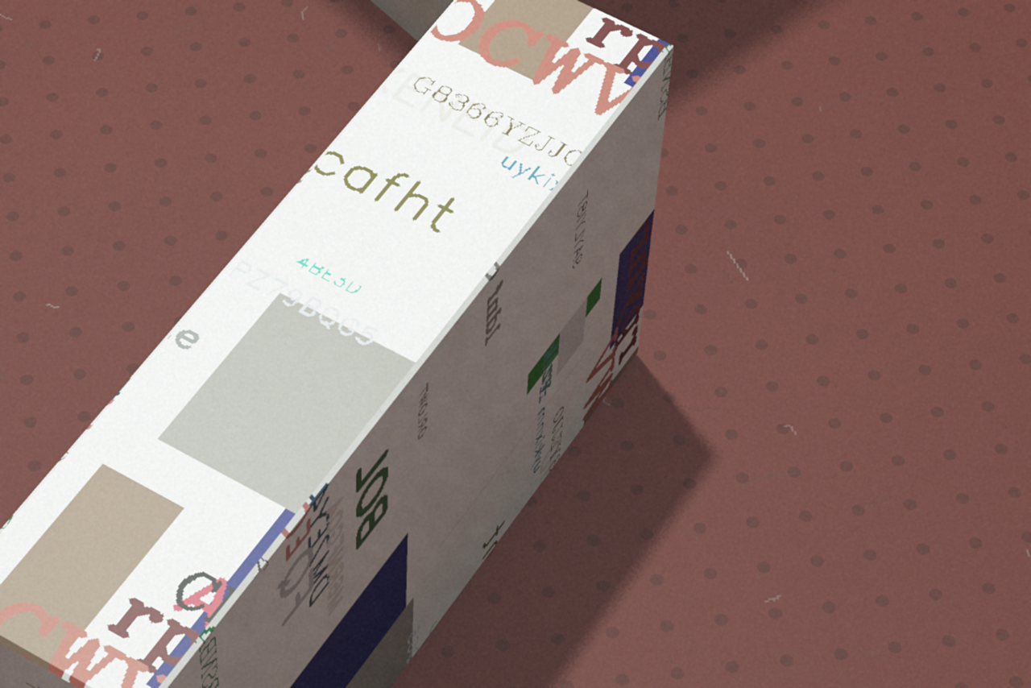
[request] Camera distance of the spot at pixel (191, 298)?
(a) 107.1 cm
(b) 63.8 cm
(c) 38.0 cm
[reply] (b) 63.8 cm
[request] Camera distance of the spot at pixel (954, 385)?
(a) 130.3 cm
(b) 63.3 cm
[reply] (b) 63.3 cm
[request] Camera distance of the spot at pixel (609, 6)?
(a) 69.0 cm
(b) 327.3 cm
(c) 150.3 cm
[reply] (a) 69.0 cm
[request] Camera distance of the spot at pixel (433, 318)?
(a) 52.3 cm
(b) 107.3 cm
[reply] (a) 52.3 cm
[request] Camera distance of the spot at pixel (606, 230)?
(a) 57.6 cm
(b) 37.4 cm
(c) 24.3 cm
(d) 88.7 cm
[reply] (a) 57.6 cm
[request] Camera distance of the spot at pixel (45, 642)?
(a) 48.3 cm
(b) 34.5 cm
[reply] (a) 48.3 cm
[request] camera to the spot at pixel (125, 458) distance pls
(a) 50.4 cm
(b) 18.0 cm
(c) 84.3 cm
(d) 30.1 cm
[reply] (a) 50.4 cm
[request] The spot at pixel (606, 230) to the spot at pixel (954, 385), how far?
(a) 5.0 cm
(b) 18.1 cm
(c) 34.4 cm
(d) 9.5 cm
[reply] (d) 9.5 cm
